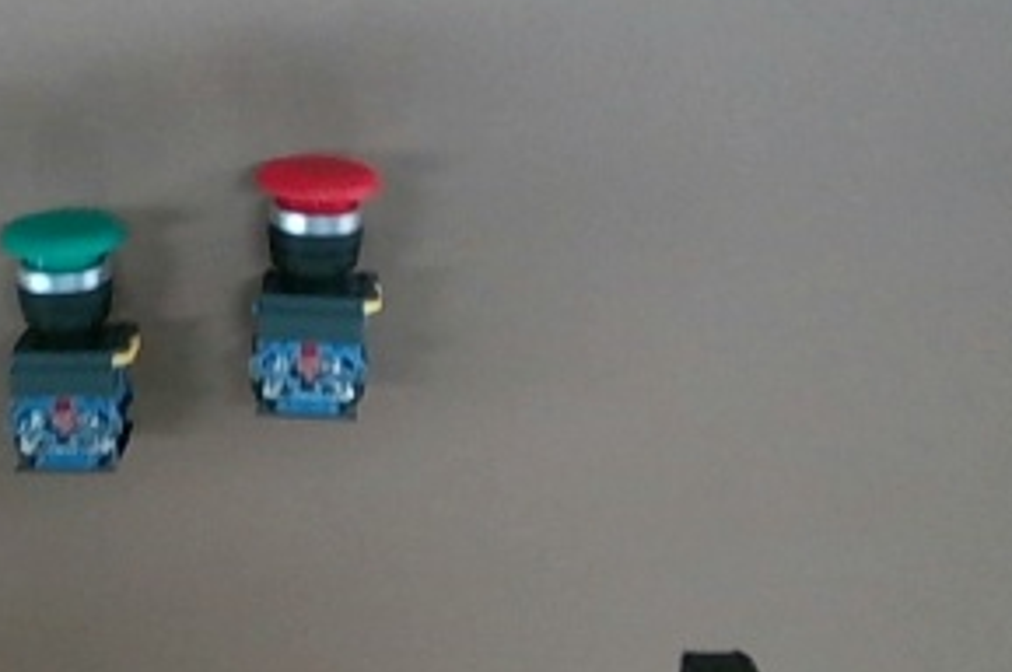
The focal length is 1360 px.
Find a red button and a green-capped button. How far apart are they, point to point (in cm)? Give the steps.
Red button: at (320, 183), depth ≈ 41.4 cm
Green-capped button: at (64, 243), depth ≈ 41.5 cm
Difference in the image plane ≈ 8.0 cm
Depth difference = 41.5 - 41.4 = 0.1 cm
Straight-line distance = sqrt(difference in the image plane^2 + depth difference^2) = sqrt(8.0^2 + 0.1^2) = 8.0 cm
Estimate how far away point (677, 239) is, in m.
0.444
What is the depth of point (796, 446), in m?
0.458
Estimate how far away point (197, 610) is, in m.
0.466
